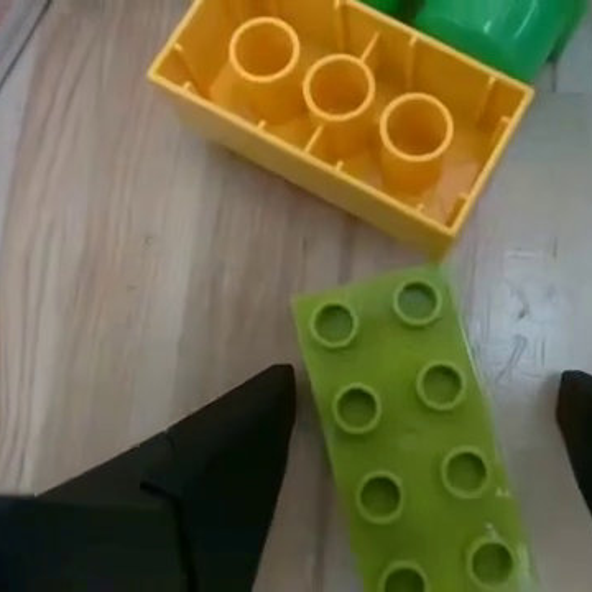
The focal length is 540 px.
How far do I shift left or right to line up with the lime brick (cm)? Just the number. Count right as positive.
-0.7
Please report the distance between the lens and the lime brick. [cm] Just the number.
8.5
